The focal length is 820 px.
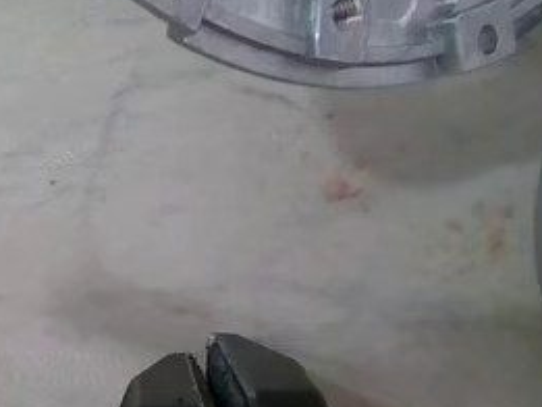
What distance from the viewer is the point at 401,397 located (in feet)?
0.339

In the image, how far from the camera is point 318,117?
0.447ft

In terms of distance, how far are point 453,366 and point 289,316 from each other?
0.022m

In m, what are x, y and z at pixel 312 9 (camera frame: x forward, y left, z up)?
(0.099, -0.004, 0.022)

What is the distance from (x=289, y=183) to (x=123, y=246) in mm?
27

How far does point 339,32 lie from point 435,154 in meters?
0.036

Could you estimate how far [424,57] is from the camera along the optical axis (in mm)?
105

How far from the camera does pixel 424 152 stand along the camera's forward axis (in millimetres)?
130

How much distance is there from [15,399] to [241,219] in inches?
1.68

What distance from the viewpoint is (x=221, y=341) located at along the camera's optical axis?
0.094 metres

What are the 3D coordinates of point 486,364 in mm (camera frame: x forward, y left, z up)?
(105, -26, -20)

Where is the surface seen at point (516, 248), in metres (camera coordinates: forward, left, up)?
(0.115, -0.032, -0.006)

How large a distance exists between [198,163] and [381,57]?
0.039 meters

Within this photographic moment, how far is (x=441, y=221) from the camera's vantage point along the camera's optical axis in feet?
0.393

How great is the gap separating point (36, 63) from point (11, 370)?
6.5 cm

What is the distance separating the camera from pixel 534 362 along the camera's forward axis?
0.104m

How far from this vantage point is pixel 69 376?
110mm

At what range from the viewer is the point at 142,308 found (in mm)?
115
